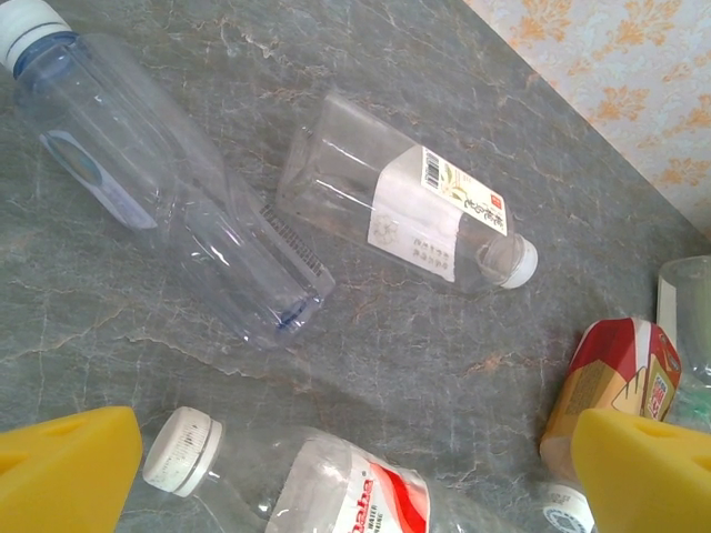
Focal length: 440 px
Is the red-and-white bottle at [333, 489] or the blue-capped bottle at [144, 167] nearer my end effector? red-and-white bottle
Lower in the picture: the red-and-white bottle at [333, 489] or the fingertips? the red-and-white bottle at [333, 489]
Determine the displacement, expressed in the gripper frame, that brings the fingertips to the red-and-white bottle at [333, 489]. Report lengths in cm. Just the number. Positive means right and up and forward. (-0.9, -8.9, 5.3)
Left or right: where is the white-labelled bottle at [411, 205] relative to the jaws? right
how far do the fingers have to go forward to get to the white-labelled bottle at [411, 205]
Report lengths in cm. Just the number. 18.6
